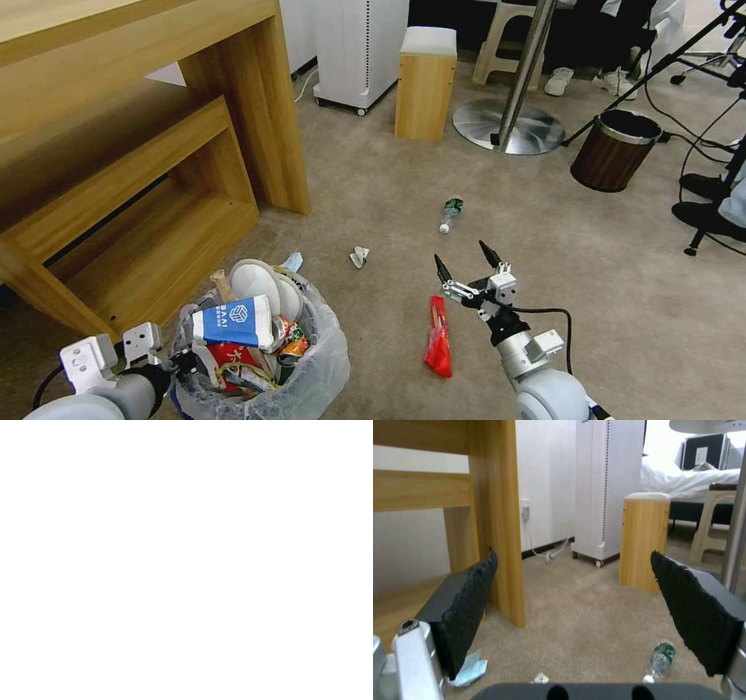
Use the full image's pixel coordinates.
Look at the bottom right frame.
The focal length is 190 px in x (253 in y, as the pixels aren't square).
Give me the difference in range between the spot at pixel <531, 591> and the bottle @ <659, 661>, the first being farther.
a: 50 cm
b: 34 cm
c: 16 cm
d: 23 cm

a

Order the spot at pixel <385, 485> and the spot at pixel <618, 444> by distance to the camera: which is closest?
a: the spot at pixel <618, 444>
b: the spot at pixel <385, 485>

b

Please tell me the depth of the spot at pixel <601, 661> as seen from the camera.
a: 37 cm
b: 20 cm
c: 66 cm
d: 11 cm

c

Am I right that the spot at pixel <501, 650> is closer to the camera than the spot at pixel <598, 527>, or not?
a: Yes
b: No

a

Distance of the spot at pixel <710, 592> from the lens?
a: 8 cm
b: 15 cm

a

